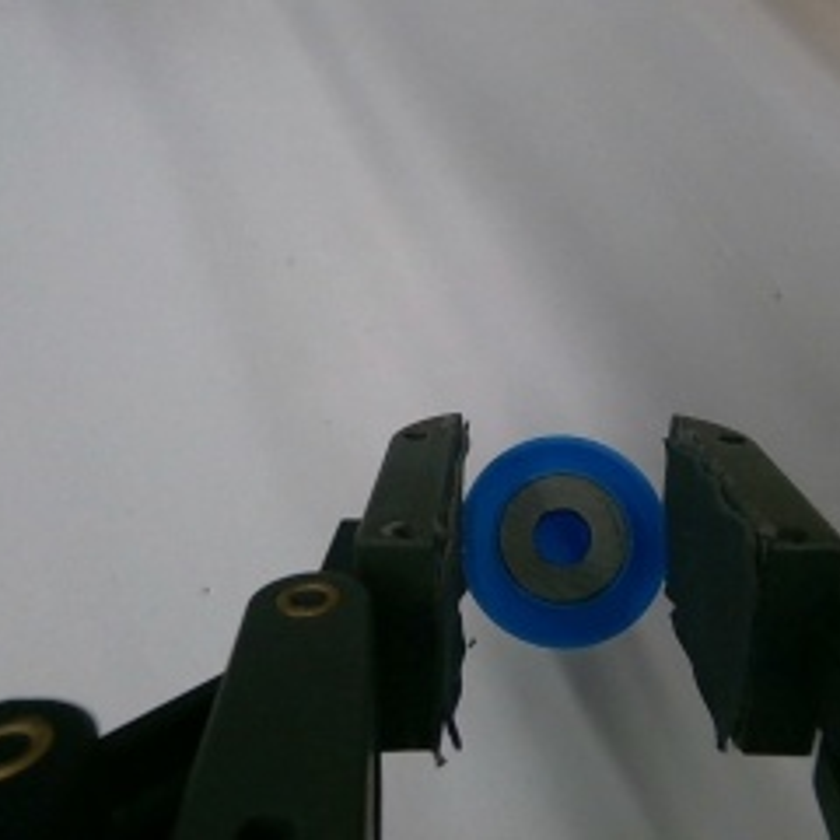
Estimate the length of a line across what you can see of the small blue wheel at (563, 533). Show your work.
True span ≈ 2.4 cm
Edges: (563, 439), (563, 645)
Span in pixels = 645 - 439 = 206 px
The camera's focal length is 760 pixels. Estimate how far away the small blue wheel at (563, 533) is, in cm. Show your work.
Distance from the camera = focal length × true span / span in pixels = 760 × 2.4 / 206 = 8.9 cm
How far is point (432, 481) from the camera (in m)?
0.083
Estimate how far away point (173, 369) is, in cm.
16.3
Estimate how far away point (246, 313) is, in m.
0.166
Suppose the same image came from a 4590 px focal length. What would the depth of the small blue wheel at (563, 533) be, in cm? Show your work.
Distance from the camera = focal length × true span / span in pixels = 4590 × 2.4 / 206 = 53.5 cm
